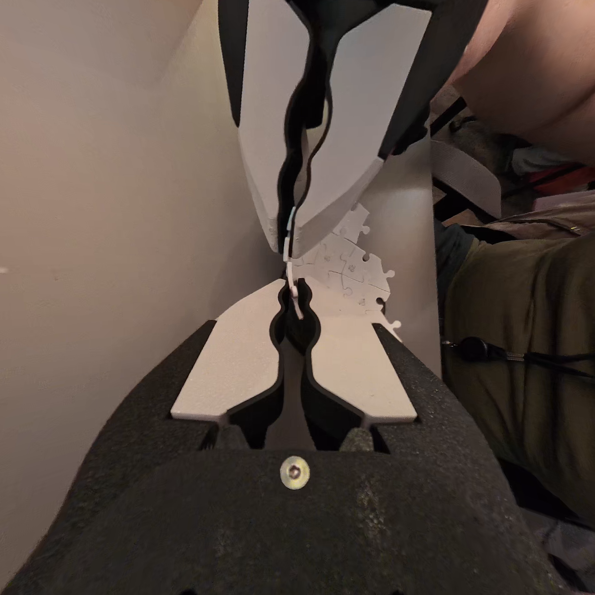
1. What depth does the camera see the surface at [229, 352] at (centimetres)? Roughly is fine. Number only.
8
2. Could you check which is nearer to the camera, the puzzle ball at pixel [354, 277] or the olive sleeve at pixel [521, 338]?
puzzle ball
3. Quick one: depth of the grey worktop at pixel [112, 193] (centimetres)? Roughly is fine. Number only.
14
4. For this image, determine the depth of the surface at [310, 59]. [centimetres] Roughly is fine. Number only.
9
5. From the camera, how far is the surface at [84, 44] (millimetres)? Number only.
144
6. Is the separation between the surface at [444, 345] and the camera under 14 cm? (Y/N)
N
